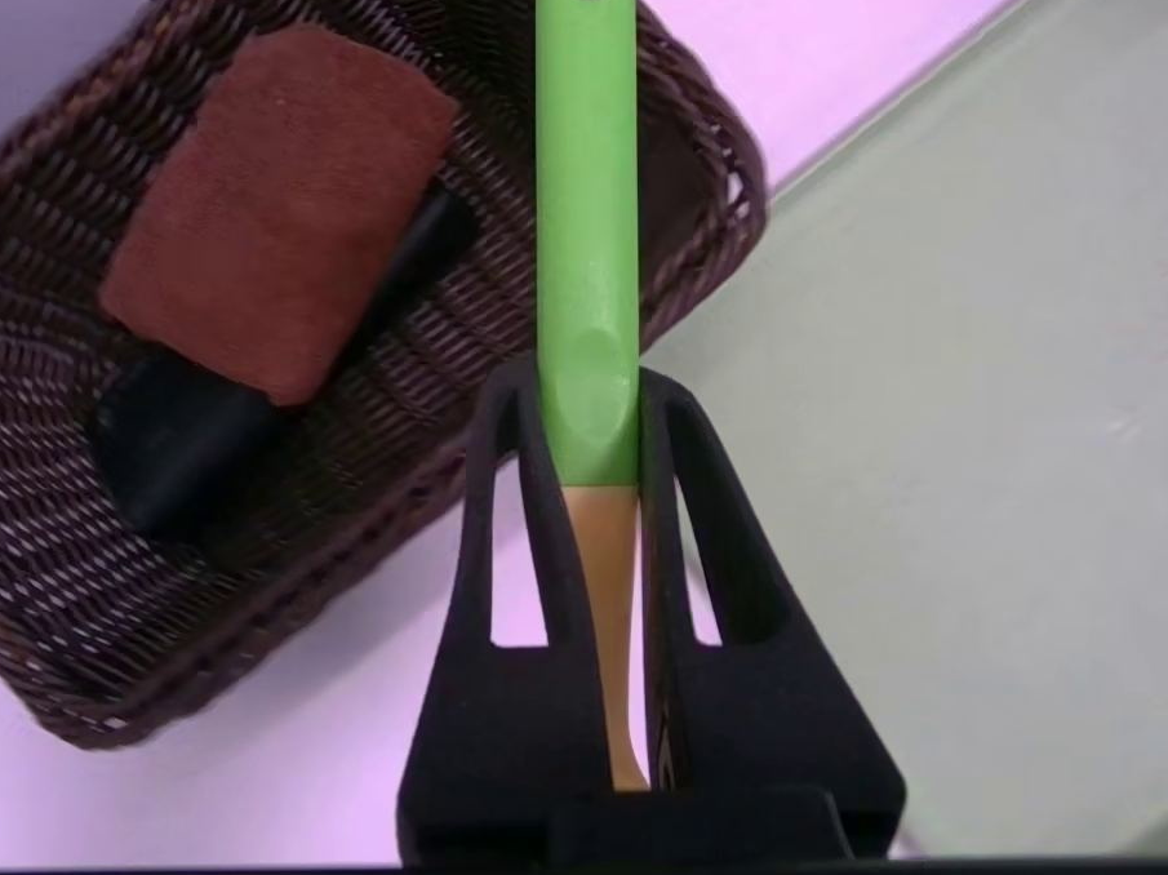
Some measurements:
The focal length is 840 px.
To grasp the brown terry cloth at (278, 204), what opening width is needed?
7.9 cm.
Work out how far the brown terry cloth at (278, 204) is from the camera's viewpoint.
27.2 cm.
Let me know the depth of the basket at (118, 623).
30.8 cm.
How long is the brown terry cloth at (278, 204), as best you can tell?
11.8 cm.
